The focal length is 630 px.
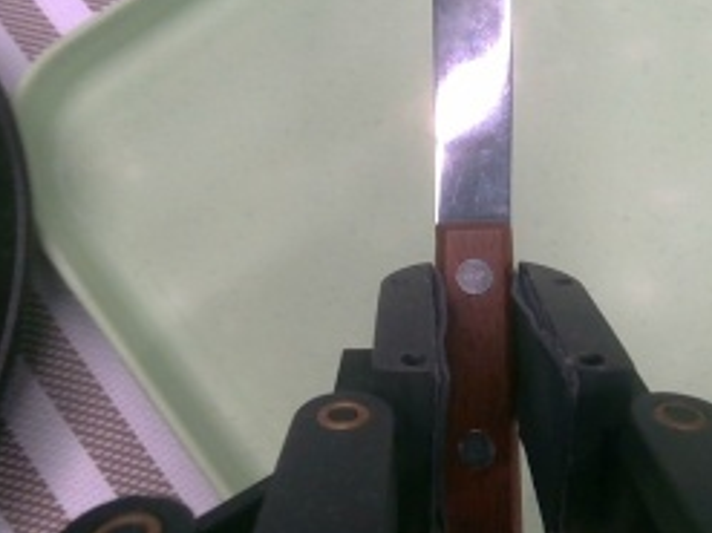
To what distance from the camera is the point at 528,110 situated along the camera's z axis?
0.166 metres

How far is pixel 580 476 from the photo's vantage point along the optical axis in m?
0.071

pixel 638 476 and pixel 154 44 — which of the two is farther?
pixel 154 44

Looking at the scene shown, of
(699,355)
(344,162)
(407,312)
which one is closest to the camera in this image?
(407,312)

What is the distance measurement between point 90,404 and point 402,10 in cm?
13.3

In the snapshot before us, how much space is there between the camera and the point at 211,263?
0.526 feet

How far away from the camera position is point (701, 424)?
0.212ft

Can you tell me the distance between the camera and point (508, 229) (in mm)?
95

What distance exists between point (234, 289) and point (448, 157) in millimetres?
79

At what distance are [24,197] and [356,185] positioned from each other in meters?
0.077

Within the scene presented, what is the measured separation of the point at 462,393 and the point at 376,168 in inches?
3.44

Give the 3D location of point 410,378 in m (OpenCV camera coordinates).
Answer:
(0.007, 0.013, 0.073)

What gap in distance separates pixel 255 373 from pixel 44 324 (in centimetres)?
5.7

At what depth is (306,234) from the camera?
16.1 cm

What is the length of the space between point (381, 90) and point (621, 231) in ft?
0.242

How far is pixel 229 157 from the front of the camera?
16.9 cm

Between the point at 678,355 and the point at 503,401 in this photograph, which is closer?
the point at 503,401

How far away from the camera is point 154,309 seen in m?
0.158

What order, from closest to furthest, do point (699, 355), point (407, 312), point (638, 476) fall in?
point (638, 476), point (407, 312), point (699, 355)

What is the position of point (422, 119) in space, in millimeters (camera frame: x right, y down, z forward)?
(18, -39, 167)

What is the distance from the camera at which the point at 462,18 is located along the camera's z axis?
9.9 centimetres

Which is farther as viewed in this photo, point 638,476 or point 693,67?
point 693,67

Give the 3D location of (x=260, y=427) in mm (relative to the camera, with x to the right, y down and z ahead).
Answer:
(-22, 38, 147)
